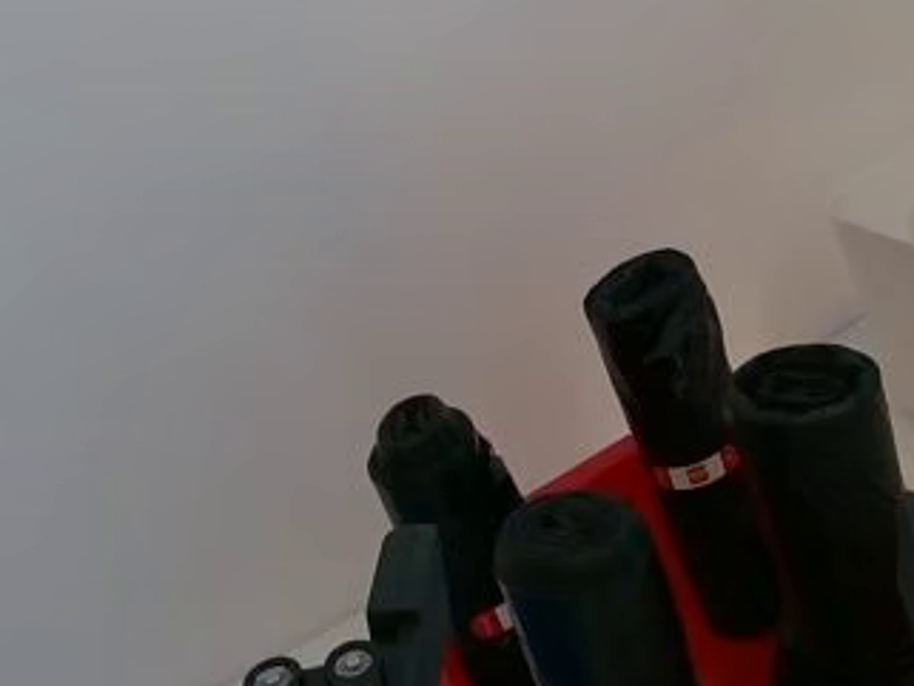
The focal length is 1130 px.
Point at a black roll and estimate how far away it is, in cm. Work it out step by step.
Position in the image: (579, 570)
Edge pixels: (534, 668), (676, 617)
Size in the image = sqrt((676 - 534)**2 + (668 - 617)**2) = 151 px
Actual size ~ 3.8 cm
Depth = focal length * actual size / size in the image = 1130 * 3.8 / 151 = 28.4 cm
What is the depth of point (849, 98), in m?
0.632
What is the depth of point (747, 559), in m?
0.430
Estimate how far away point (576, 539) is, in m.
0.278
